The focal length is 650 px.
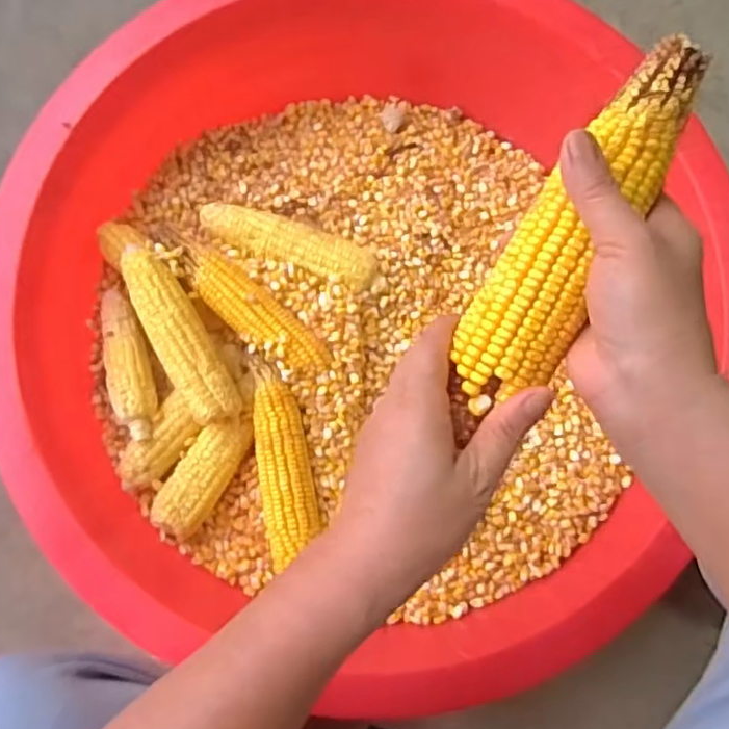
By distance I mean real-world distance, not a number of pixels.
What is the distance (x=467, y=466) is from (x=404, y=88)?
58.4cm

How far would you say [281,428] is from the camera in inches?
24.05

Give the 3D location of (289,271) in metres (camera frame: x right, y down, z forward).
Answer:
(-0.076, -0.095, 0.664)

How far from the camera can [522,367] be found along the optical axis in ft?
1.012

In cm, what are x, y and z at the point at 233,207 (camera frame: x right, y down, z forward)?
(-13.6, -16.3, 67.3)

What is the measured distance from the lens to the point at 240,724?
0.874 ft

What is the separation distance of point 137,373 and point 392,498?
1.354 feet

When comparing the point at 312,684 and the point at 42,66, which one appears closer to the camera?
the point at 312,684

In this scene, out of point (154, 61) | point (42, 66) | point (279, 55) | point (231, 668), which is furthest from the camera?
point (42, 66)

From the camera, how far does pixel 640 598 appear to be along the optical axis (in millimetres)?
546

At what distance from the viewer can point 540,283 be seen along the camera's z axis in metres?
0.302

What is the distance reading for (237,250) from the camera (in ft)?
2.221

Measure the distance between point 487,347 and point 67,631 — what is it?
628 millimetres

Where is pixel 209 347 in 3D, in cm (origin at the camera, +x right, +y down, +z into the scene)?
(-14.6, -1.6, 61.4)

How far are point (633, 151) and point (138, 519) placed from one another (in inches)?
21.26

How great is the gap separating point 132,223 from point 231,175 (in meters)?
0.120

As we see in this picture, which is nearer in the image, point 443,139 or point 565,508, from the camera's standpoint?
point 565,508

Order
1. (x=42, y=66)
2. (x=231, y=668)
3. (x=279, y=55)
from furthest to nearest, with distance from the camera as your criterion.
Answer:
1. (x=42, y=66)
2. (x=279, y=55)
3. (x=231, y=668)

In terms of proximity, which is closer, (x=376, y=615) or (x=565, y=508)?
(x=376, y=615)

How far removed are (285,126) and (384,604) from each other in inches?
24.33

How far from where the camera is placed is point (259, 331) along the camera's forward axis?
0.629m

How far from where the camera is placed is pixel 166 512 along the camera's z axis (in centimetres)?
61.0

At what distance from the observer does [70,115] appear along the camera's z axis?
0.601m
